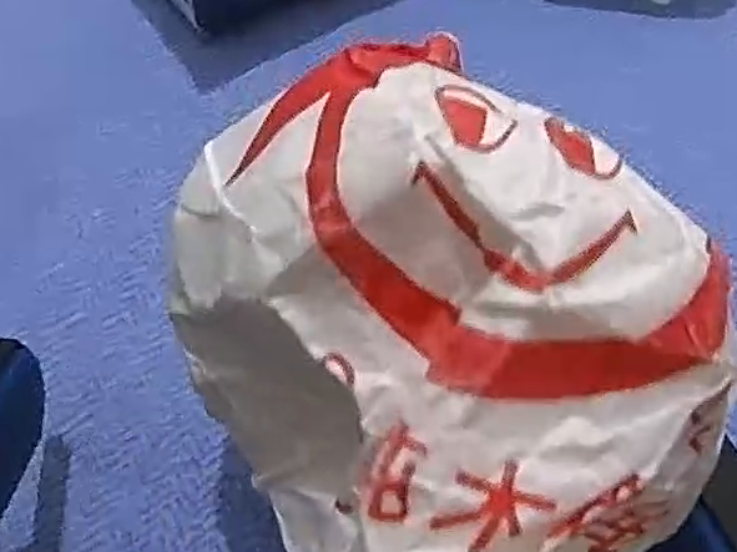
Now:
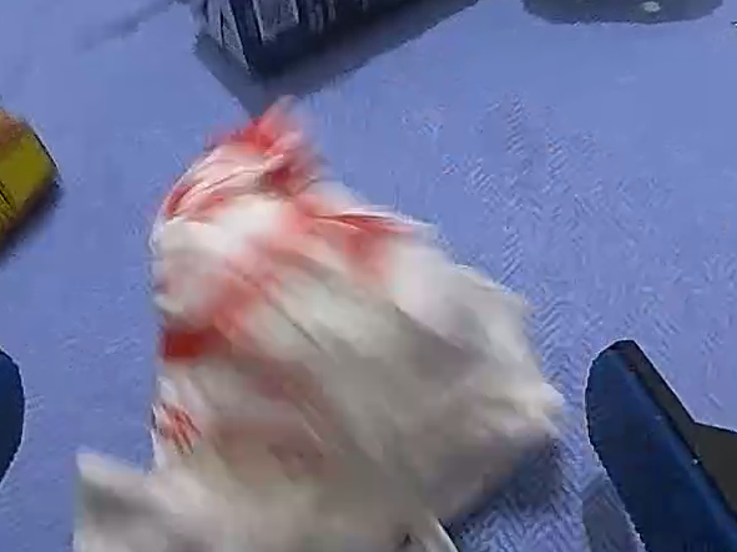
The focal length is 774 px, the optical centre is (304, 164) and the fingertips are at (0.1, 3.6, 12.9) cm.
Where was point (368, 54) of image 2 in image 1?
[342, 15]
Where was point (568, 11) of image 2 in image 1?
out of view
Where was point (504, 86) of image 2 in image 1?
[495, 63]
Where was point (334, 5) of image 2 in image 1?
out of view
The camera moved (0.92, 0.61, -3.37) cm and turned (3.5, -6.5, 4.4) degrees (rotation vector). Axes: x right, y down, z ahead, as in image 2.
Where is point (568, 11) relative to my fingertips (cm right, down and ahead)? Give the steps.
Same point in image 1: out of view, so can't triangulate
Depth ~ 22.7 cm
Right of the camera ~ 8.2 cm
Down from the camera ~ -4.7 cm
Offset = (right, down, depth) - fingertips = (8.2, -4.7, 22.7) - (0.1, 3.6, 12.9) = (8.1, -8.3, 9.8) cm
Is that point where the fingertips would close? no
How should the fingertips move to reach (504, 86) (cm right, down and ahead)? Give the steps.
Same point in image 1: (495, 63)
Lens distortion: small
Without the rotation = (495, 63) rotated by (-3.5, 6.5, -4.4) degrees = (583, 90)
Shift in x = 583 - 504 = 79 px
Pixels from centre = 583 - 304 = 279 px
Depth = (focal length * move right - pixels from centre * move ahead) / shift = (774 * 0.92 - 279 * (-3.37)) / 79 = (712.08 - (-940.23)) / 79 = 1652.31 / 79 = 20.9 cm
Right of the camera = (x - centre x) * depth / focal length = (504 - 304) * 20.9 / 774 = 5.4 cm
Down from the camera = (y - centre y) * depth / focal length = (86 - 164) * 20.9 / 774 = -2.1 cm
Offset = (right, down, depth) - fingertips = (5.4, -2.1, 20.9) - (0.1, 3.6, 12.9) = (5.3, -5.7, 8.0) cm
Is that point where the fingertips would close? no
